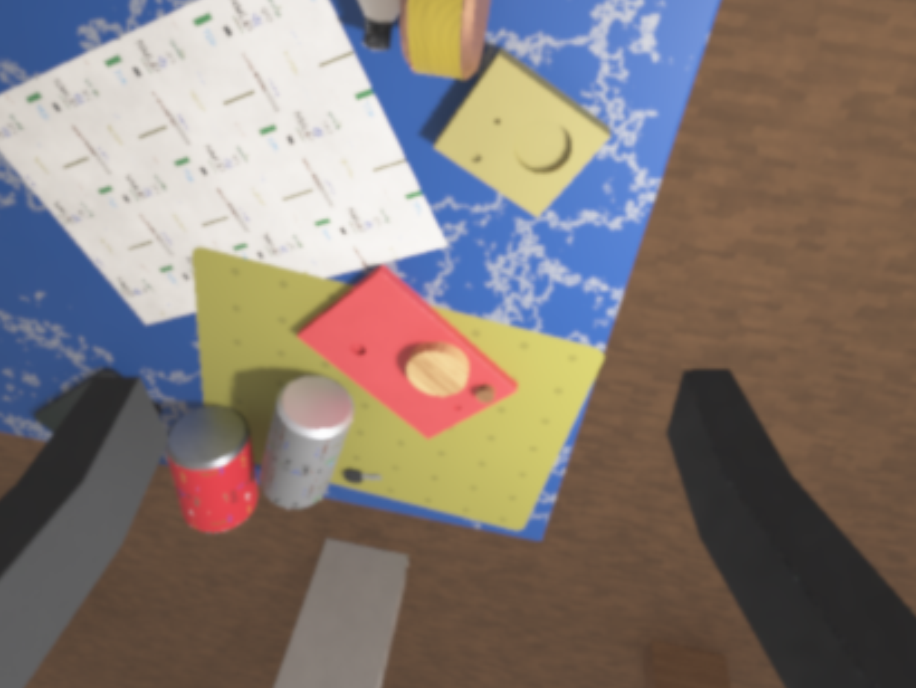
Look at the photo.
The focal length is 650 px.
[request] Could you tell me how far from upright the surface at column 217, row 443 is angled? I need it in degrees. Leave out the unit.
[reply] 0
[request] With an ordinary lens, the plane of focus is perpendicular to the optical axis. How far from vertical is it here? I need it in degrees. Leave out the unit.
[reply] 47
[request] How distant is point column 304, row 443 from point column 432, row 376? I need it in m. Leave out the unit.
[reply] 0.121
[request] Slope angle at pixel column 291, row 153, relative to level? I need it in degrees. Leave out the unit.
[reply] 0
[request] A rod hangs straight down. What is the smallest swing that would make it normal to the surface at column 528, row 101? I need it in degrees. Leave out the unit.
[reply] 0
